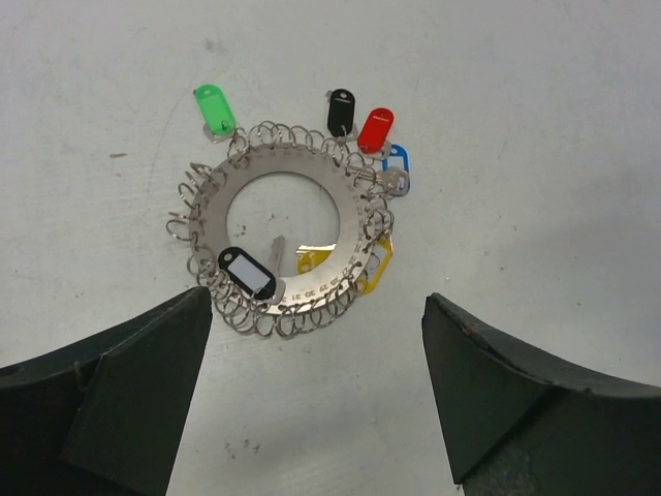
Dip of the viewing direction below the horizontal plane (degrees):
70
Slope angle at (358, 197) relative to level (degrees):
1
